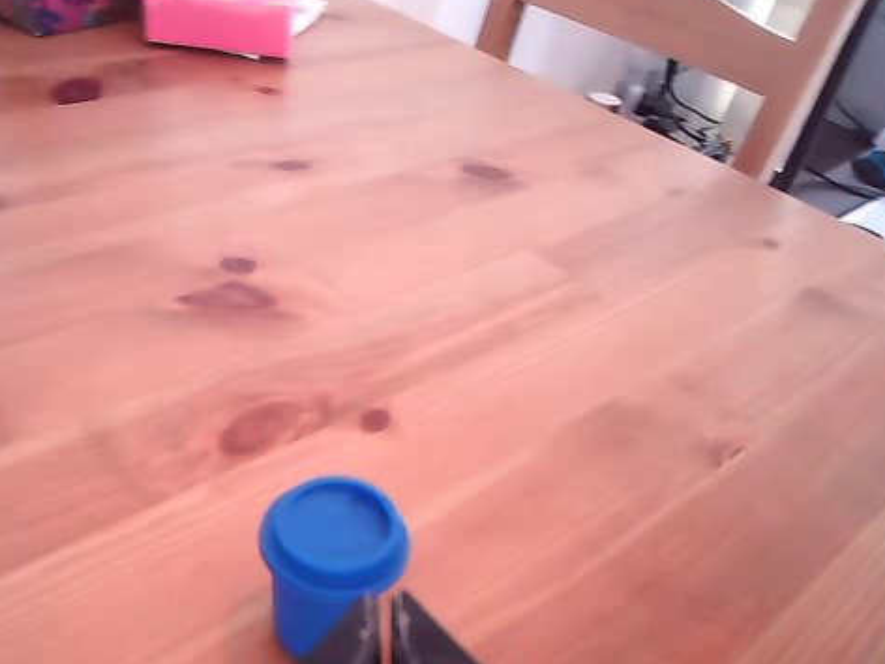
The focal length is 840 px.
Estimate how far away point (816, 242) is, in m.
0.464
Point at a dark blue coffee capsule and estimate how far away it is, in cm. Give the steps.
Location: (332, 559)
Edge pixels: (272, 594), (389, 497)
Span in the image = sqrt((389 - 272)^2 + (594 - 497)^2) = 152 px
True span: about 3.7 cm
Depth = focal length * true span / span in the image = 840 * 3.7 / 152 = 20.4 cm
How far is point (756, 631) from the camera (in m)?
0.250
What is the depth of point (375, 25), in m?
0.659
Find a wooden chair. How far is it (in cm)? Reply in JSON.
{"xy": [681, 27], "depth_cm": 74.4}
